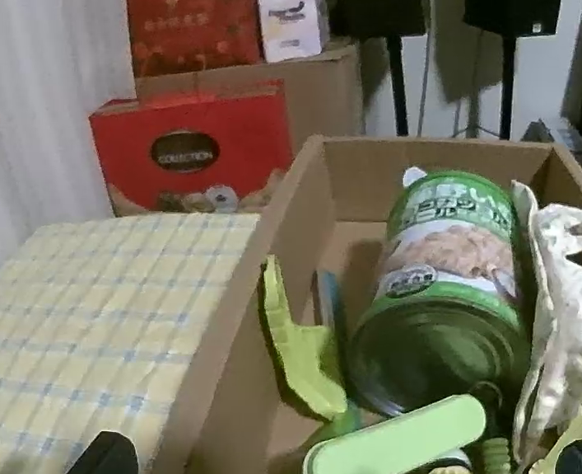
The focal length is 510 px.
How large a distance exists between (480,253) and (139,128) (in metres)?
0.657

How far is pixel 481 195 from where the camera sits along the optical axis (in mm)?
317

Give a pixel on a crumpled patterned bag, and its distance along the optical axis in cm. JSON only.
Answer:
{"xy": [575, 304], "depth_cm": 22.0}

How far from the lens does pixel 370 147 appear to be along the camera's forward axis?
1.481ft

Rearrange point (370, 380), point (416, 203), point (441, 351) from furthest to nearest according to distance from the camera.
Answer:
point (416, 203) → point (370, 380) → point (441, 351)

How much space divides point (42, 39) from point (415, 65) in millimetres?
833

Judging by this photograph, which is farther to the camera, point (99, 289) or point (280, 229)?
point (99, 289)

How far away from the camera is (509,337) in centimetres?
22.9

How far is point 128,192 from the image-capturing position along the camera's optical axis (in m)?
0.855

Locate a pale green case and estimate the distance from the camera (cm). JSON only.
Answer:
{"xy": [398, 444], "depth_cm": 21.9}

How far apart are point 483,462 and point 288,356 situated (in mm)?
124

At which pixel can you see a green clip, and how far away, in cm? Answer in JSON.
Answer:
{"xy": [299, 354], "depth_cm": 29.9}

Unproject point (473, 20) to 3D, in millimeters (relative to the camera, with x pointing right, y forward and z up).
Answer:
(358, 921, 451)

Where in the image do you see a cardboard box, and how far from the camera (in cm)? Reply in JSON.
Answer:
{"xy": [229, 321], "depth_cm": 25.3}

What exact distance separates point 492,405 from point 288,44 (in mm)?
720

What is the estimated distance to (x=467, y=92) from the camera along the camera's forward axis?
1.125m

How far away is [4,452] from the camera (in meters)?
0.299

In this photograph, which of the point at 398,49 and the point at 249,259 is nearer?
the point at 249,259

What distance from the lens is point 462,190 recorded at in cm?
32.1

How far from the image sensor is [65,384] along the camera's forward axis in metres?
0.354

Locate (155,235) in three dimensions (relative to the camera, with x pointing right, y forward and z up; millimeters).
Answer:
(-144, 530, 4)

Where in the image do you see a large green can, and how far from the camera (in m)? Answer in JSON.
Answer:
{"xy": [443, 296], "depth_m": 0.232}
